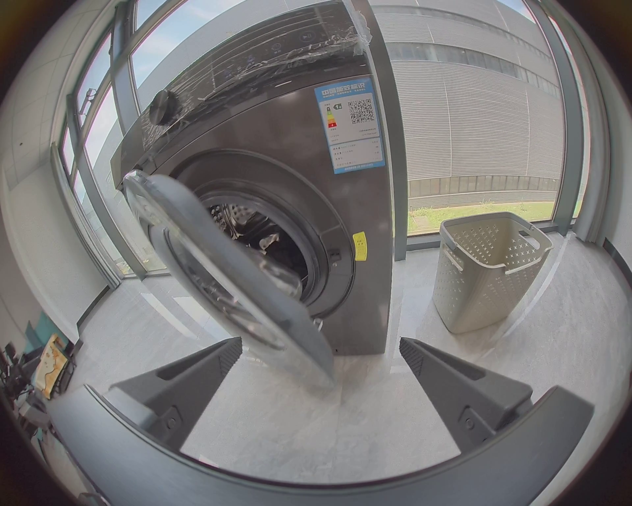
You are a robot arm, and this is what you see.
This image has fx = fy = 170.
What depth does the camera see the surface at (313, 392) at?
18.7in.
What depth does the camera see the surface at (460, 320) at?
17.3in.
What depth does the camera see the surface at (242, 363) at?
24.1in.
What depth does the camera see the surface at (169, 282) at?
54.3in.
What depth does the camera see the surface at (346, 134) at?
7.0in.
What depth does the camera see the surface at (373, 322) at?
15.5in.
